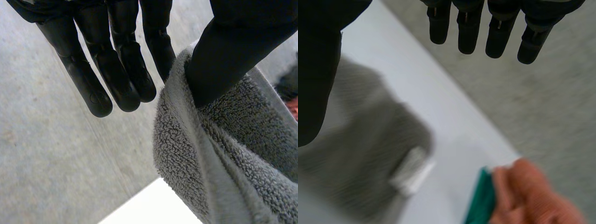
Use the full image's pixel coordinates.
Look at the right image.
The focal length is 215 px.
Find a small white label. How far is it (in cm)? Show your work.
Location: (412, 171)
Opposite edges: (401, 163), (424, 179)
Size in pixels = √((424 − 401)² + (179 − 163)²) = 28 px
Actual size ≈ 4.1 cm
Depth = focal length × actual size ÷ size in pixels = 215 × 4.1 ÷ 28 = 31.5 cm
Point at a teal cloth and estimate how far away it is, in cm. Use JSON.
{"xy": [484, 217], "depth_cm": 28.5}
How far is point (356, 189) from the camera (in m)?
0.229
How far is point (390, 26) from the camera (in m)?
0.578
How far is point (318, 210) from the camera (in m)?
0.192
